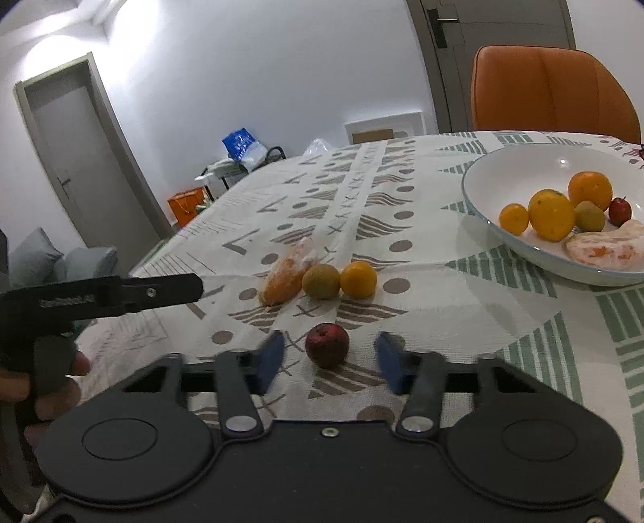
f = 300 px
How far is the table at 463,322 located from the small red fruit at 326,346?
81 millimeters.
Estimate how far from the lens the white bowl at 479,181 is.
226 millimeters.
Tell me the distance between the camera and the small red fruit at 326,346.
158 millimeters.
The table at 463,322 is how far from the camera?
163 millimeters.
point 102,86 or point 232,311 nearer to camera
Point 232,311.
With point 470,241 as zero, what's the depth of point 170,177?
2162 millimeters.
What is the depth value of point 257,69?
1554 millimeters.
Give me the direct distance from point 232,311 to the white bowl at 479,181.
234 millimeters.
